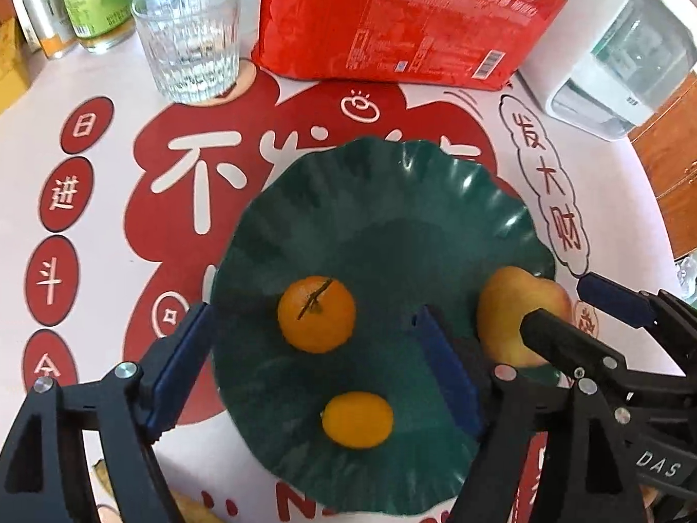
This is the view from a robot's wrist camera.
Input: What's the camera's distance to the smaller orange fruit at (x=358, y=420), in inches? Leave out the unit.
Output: 5.2
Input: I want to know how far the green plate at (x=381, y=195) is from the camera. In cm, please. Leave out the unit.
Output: 20.3
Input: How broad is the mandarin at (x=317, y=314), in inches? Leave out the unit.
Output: 1.5
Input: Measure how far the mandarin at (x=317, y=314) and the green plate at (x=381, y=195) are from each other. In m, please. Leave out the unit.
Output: 0.094
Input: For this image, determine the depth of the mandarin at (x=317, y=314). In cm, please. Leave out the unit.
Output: 14.7
